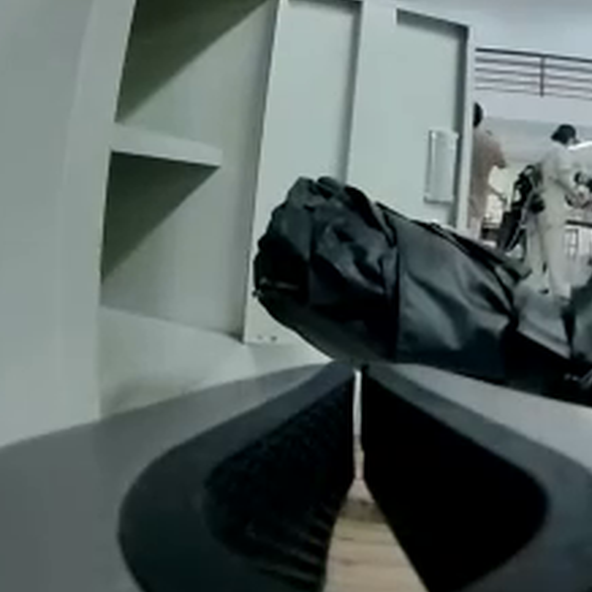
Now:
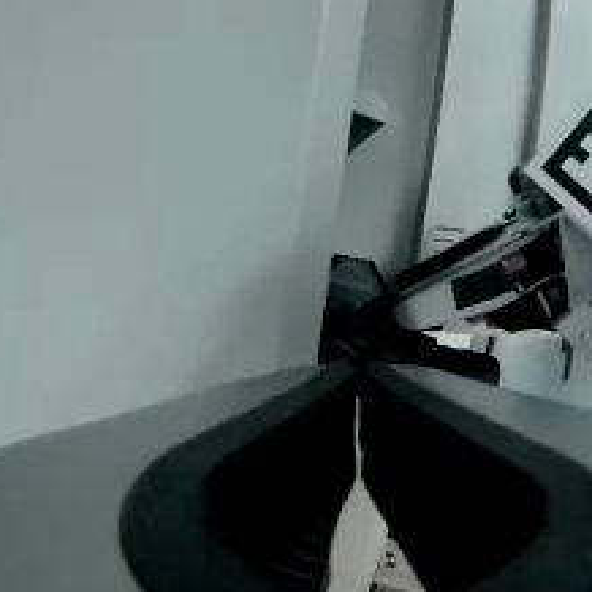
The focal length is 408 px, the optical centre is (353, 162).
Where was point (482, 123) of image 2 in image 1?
[299, 165]
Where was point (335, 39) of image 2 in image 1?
[79, 136]
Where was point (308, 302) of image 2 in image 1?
[77, 300]
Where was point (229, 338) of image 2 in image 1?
[26, 321]
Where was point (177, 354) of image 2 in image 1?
out of view
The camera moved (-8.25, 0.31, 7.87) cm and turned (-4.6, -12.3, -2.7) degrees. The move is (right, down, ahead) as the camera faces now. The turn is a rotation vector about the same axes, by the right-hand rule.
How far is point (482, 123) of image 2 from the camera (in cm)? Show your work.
In image 1: (299, 165)
Lens distortion: small
Corrected for the turn = (299, 165) rotated by (4.6, 12.3, 2.7) degrees = (388, 132)
Disparity in x = 388 - 482 = -94 px
Pixels from centre = 388 - 353 = 35 px
Depth = (focal length · move right - pixels from centre · move ahead) / disparity = (408 · (-8.25) - 35 · 7.87) / (-94) = (-3366 - 275.45) / (-94) = -3641.45 / (-94) = 38.7 cm
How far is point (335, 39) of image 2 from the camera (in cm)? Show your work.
In image 1: (79, 136)
Lens distortion: too large to triangulate
Depth by eye ≈ 11.3 cm
